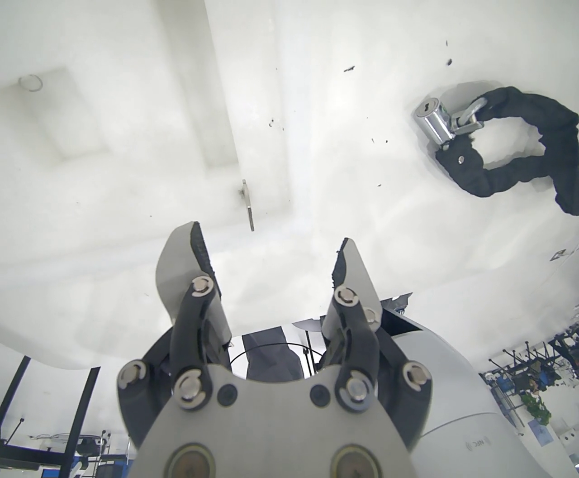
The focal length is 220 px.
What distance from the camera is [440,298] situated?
176.4cm

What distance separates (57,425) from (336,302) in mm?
4587

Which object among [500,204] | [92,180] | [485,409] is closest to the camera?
[92,180]

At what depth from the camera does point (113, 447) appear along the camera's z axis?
3271mm

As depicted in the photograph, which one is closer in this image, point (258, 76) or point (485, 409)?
point (258, 76)

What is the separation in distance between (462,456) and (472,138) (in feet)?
1.463

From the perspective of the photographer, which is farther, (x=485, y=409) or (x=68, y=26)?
(x=485, y=409)

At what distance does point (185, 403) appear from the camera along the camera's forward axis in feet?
0.180

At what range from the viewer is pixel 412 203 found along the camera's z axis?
22.8cm

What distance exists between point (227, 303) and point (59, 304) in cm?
20.0

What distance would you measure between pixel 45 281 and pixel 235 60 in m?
0.282

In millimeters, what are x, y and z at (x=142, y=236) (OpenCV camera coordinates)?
(-121, -5, 192)

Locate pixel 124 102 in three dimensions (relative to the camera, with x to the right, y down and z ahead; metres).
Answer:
(-0.093, -0.085, 0.125)

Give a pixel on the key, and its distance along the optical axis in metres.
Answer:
[246,198], 0.181 metres

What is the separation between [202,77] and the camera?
121 millimetres

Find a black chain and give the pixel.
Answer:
(520, 149)

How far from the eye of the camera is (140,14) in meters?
0.100

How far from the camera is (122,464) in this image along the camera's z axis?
120.44 inches

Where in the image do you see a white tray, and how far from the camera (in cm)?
(217, 113), 13.5 cm

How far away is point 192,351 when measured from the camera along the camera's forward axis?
2.73 inches
